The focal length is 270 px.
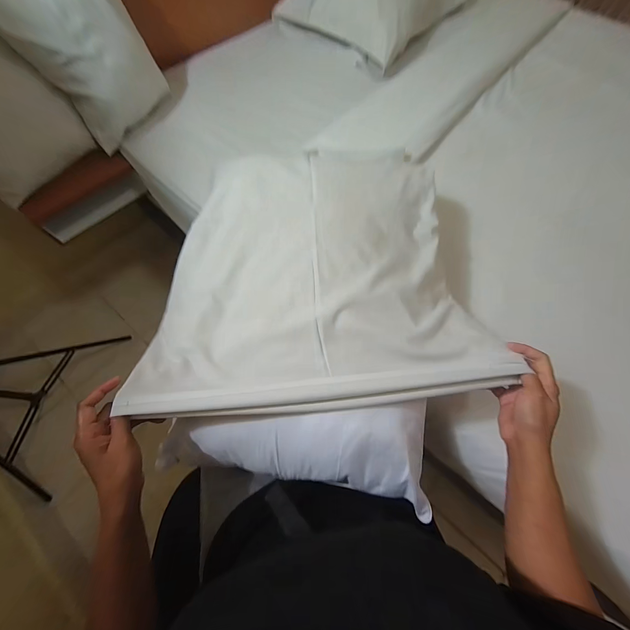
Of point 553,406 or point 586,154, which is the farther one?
point 586,154

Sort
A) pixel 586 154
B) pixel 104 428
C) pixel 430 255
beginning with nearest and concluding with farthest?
pixel 104 428 → pixel 430 255 → pixel 586 154

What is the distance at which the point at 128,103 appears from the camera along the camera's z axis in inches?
28.06

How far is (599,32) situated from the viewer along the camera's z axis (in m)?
1.066

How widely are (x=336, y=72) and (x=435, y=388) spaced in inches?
42.82

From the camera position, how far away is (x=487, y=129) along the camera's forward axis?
0.832m

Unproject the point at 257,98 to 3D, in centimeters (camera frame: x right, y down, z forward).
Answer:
(-17.7, -66.5, 82.9)

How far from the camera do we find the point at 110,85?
0.663 metres

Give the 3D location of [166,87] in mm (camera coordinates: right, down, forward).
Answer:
(-454, -697, 824)

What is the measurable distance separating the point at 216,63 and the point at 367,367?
3.674 feet

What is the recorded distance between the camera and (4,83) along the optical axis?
0.567 meters

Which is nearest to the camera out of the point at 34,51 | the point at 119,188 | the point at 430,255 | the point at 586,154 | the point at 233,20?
the point at 430,255

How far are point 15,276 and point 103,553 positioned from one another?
1266 mm

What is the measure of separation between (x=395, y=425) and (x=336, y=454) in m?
0.088

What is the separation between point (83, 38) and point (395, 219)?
815 millimetres

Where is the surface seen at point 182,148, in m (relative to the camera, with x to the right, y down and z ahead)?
(-0.364, -0.459, 0.741)

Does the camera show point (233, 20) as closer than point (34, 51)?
No

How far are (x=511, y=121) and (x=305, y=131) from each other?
0.653 metres

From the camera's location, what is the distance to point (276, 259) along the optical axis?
42.0 centimetres

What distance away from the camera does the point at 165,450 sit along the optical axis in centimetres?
42.4

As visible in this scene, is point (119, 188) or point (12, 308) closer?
point (119, 188)

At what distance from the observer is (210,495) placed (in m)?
0.463

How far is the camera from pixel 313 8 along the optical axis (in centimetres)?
93.7
